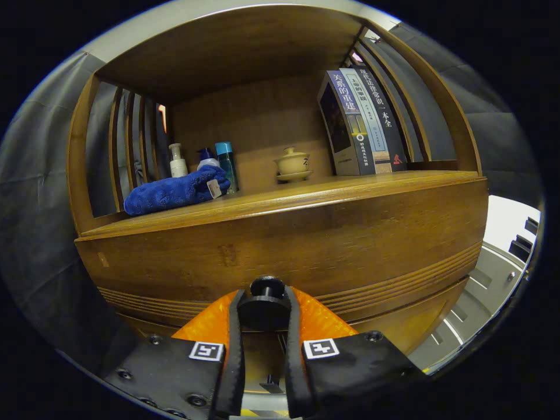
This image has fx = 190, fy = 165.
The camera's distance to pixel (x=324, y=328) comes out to 8 centimetres.
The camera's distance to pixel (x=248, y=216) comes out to 13 centimetres.
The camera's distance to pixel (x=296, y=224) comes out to 13 centimetres.
